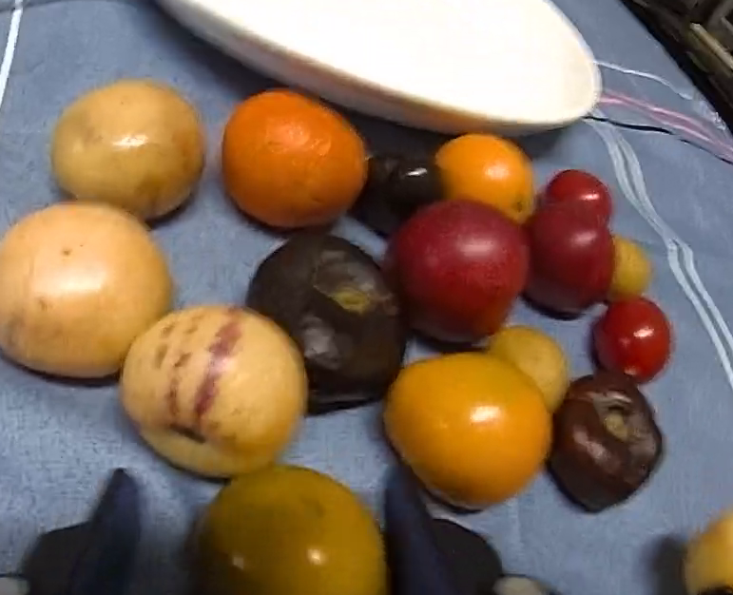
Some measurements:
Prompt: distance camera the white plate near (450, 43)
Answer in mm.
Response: 293 mm

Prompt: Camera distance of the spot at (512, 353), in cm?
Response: 16.3 cm

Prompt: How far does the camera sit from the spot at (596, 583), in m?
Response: 0.151 m

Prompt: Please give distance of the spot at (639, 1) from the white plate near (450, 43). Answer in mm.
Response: 1104 mm

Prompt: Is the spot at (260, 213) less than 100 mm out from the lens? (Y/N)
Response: N

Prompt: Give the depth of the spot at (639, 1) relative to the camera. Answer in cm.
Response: 107.7 cm

